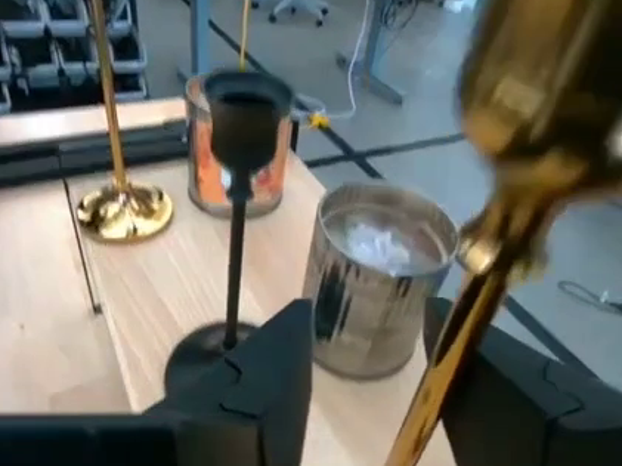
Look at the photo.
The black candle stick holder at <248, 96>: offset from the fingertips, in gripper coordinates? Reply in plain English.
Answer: It's 0.036 m left, 0.044 m up and 0.066 m forward in the gripper's frame.
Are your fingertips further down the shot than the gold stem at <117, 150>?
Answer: Yes.
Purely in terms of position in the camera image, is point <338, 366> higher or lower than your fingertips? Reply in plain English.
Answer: Point <338, 366> is lower in the camera image.
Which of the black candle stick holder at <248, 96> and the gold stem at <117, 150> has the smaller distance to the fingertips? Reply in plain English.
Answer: The black candle stick holder is closer.
